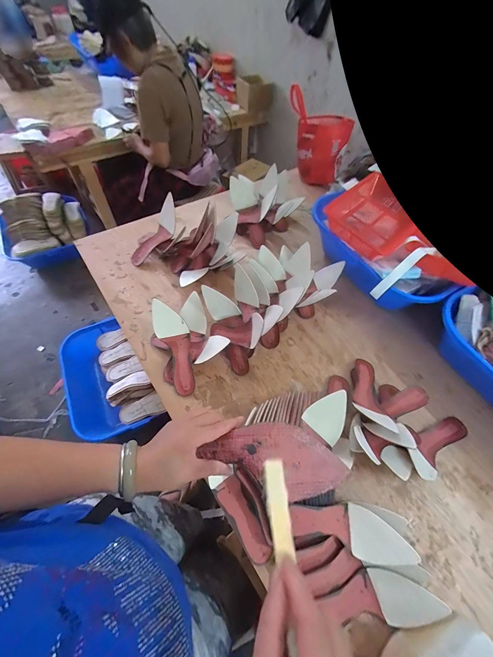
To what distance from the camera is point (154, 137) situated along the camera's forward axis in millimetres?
1268

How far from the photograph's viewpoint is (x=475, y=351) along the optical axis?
26.76 inches

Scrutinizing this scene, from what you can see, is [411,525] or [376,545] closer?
[376,545]

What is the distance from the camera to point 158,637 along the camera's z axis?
9.31 inches

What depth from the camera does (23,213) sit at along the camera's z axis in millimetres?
1718

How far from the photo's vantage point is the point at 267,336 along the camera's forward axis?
0.781m

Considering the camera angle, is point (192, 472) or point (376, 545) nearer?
point (192, 472)

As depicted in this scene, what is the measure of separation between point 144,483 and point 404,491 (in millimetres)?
595

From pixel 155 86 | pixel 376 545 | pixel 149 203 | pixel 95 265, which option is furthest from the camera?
pixel 149 203

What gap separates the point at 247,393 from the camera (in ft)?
2.336

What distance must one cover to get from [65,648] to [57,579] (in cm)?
3.6

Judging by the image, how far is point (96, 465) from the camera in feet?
1.076

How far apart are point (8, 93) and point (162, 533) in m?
2.750

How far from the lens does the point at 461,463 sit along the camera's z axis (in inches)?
25.73

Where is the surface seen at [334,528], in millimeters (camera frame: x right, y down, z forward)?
(175, 395, 524)

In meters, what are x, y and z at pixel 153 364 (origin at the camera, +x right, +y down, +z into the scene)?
(-0.257, 0.101, 0.734)

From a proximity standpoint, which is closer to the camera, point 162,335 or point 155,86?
point 162,335

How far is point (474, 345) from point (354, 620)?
654mm

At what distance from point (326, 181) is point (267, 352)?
98.9cm

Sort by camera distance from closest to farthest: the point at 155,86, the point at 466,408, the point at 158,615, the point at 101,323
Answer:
the point at 158,615, the point at 466,408, the point at 155,86, the point at 101,323

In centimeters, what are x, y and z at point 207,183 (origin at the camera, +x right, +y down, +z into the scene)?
(-23.3, -85.9, 156.7)

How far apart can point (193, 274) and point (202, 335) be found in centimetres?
22.3

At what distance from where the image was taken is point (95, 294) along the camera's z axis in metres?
1.818
